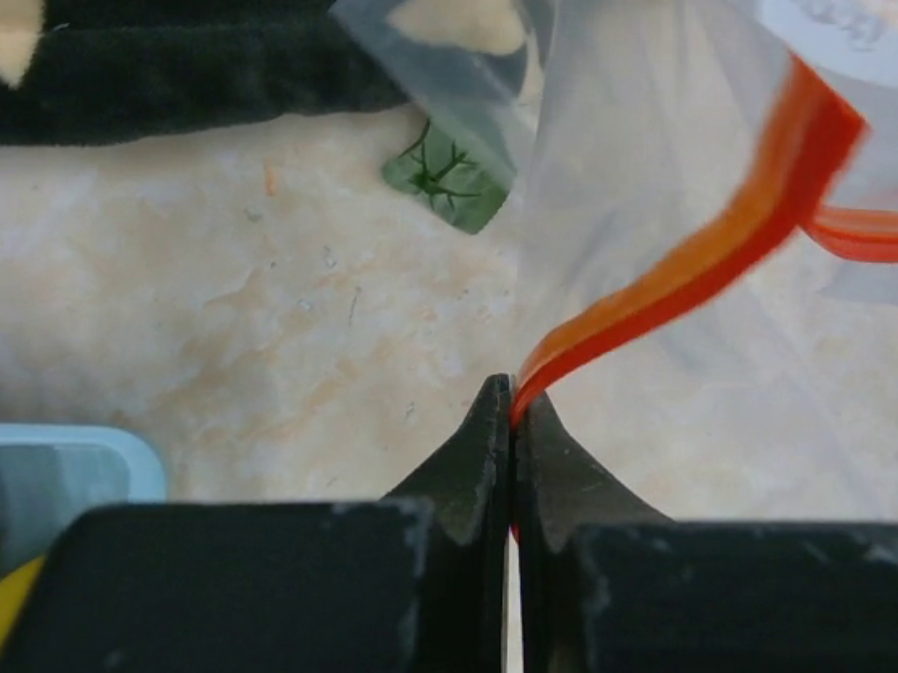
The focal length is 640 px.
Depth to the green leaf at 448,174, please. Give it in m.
Its depth is about 0.319 m.

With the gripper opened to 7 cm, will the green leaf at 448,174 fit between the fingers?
Yep.

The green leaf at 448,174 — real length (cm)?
5.4 cm.

